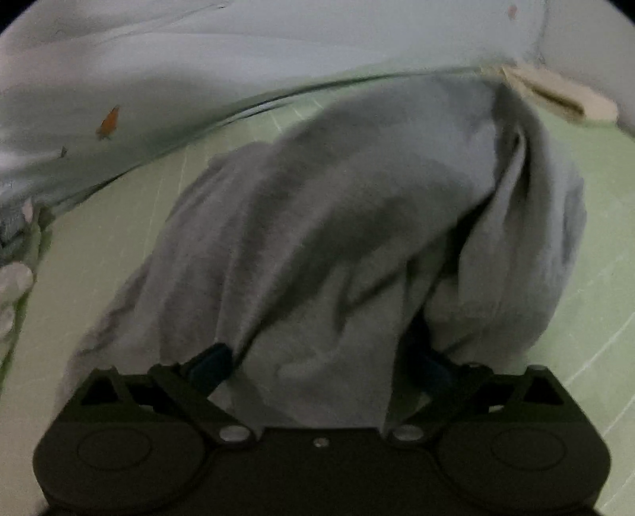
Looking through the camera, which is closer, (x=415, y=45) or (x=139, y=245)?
(x=139, y=245)

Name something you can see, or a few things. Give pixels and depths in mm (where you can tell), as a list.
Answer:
- grey garment (326, 237)
- green mat (118, 237): 323 mm

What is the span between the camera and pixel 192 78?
1.131 feet

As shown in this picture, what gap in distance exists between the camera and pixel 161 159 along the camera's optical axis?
17.44 inches

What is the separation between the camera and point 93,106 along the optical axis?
1.017ft

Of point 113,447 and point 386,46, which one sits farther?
point 386,46

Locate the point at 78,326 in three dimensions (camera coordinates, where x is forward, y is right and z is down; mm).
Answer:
(241, -265, 60)

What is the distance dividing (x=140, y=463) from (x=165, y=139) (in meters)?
0.514

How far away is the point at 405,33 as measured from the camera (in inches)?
14.05

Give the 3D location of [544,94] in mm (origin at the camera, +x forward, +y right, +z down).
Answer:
(344, 396, -314)

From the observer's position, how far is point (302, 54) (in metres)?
0.359

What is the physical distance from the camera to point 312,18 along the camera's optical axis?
314 millimetres

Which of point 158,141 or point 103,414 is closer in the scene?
point 103,414

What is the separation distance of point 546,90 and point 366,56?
1.080 ft

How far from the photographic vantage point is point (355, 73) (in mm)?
406

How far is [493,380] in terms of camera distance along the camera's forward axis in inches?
2.91

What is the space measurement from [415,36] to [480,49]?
0.513ft

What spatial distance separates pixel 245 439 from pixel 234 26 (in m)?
0.467
